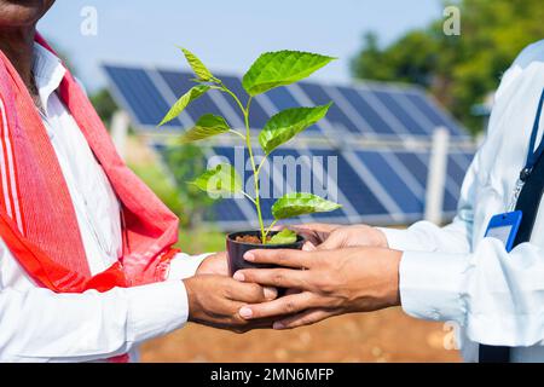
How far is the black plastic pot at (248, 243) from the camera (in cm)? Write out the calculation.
Edge pixels: (226, 251), (304, 242)
Actual span ≈ 20.7 cm
Span in pixels = sqrt((304 - 226)^2 + (251 - 242)^2) = 79 px
Focal length ≈ 700 px
Distance = focal length * actual span / span in pixels = 700 * 20.7 / 79 = 183.4 cm
